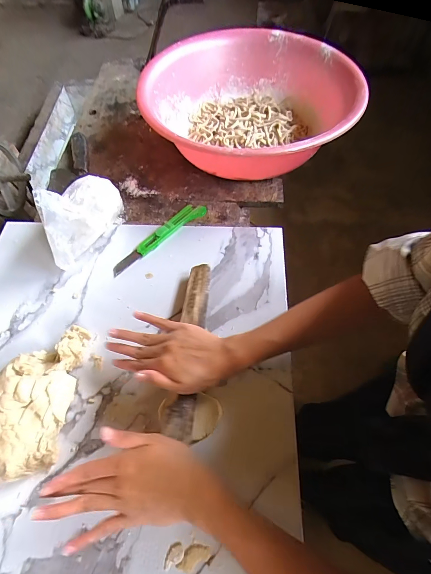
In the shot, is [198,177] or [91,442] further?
[198,177]

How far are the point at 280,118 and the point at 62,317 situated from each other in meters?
0.58

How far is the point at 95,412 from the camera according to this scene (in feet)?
1.28

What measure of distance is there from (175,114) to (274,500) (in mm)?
707

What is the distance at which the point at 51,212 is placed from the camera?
16.36 inches

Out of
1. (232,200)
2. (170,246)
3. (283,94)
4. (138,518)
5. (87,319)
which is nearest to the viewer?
(138,518)

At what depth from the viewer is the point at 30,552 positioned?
0.33 meters

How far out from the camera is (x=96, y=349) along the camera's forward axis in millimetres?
429

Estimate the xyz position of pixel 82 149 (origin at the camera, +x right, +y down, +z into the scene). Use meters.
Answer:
(-0.275, -0.285, 0.627)

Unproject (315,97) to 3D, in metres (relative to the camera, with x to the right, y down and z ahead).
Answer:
(0.225, -0.428, 0.681)

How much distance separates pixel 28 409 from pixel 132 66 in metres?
0.86

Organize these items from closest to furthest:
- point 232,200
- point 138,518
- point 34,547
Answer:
point 138,518
point 34,547
point 232,200

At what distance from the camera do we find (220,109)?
679 mm

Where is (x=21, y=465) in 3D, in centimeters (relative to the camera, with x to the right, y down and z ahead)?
(-21.7, 20.0, 33.8)

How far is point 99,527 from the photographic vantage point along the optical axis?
293mm

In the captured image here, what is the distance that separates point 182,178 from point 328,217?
119.4 cm

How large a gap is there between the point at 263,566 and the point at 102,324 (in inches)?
13.35

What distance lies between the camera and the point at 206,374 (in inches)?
13.74

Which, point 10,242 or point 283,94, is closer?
point 10,242

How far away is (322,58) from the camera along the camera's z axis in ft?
2.05

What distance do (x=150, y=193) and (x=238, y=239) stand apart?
0.21 metres

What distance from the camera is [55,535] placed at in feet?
1.09

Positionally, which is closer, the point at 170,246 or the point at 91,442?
the point at 91,442
